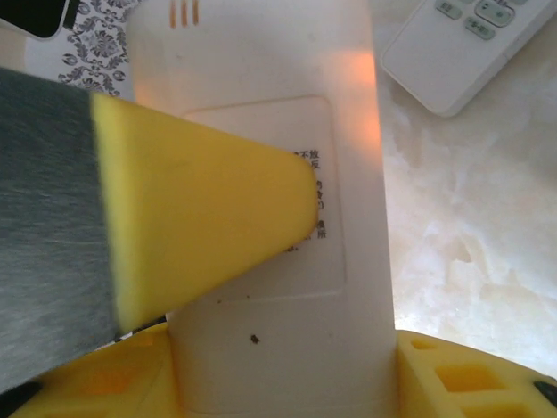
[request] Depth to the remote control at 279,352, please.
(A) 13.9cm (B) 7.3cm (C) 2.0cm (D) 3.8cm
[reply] B
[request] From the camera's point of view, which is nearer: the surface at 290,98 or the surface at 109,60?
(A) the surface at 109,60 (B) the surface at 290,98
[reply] B
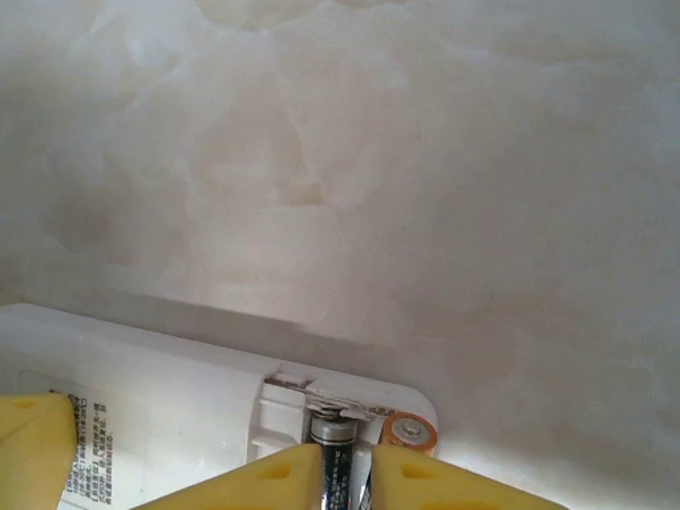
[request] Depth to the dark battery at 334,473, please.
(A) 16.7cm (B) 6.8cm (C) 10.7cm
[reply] C
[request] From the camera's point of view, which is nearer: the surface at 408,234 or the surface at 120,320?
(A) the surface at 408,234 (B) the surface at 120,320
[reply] A
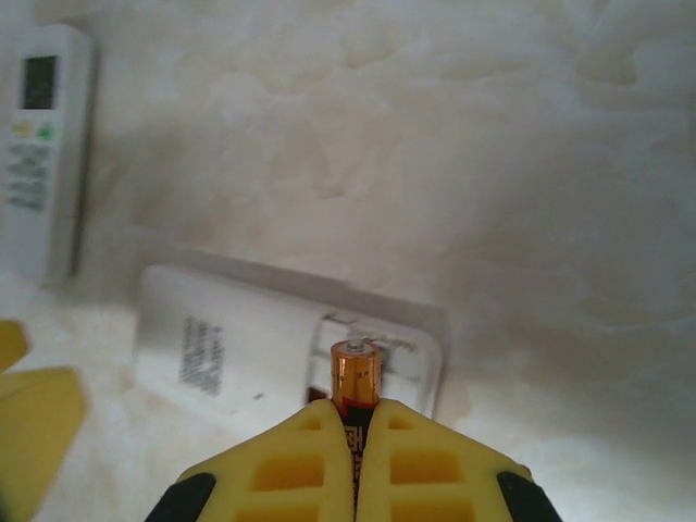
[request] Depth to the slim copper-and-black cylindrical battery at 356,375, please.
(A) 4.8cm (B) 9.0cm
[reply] B
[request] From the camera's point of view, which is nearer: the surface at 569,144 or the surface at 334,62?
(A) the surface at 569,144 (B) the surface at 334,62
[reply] A
